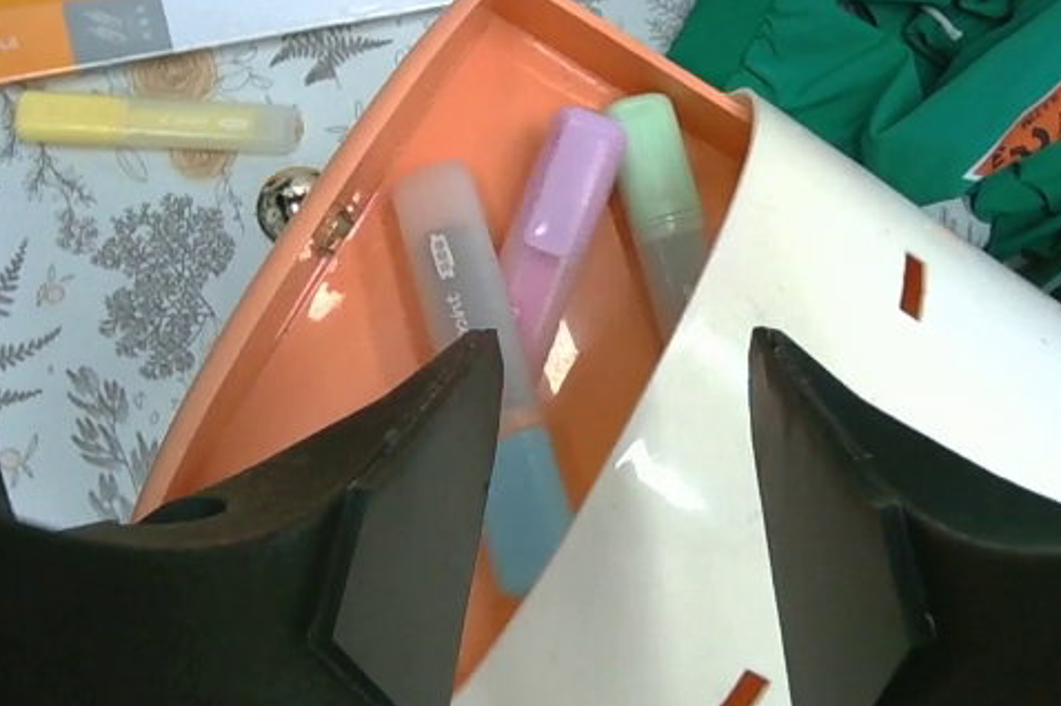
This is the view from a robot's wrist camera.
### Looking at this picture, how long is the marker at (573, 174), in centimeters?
6.6

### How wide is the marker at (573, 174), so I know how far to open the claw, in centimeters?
2.2

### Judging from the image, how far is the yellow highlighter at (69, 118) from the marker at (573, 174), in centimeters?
27.2

